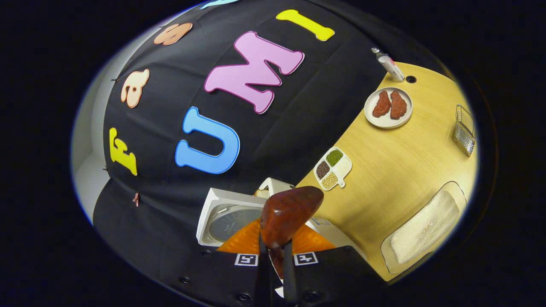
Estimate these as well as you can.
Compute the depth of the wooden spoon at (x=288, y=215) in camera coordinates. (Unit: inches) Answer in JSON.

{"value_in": 2.9}

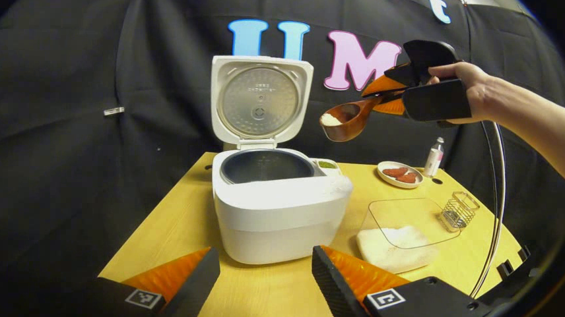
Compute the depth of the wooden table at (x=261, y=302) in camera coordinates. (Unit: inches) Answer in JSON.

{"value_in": 10.8}

